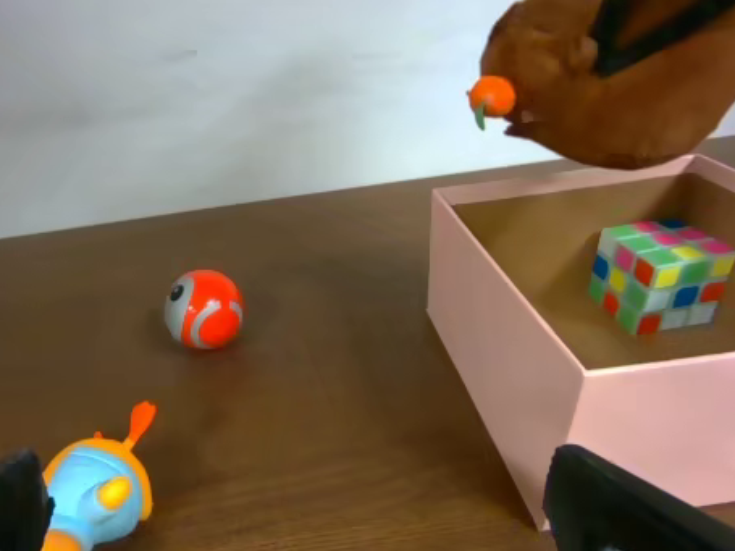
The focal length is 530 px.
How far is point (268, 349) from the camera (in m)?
0.395
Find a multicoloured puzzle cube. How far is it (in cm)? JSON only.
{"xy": [661, 270], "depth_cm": 33.0}
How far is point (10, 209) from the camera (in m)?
0.597
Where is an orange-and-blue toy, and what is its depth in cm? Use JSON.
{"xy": [97, 480], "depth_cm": 24.8}
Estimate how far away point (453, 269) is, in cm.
33.9
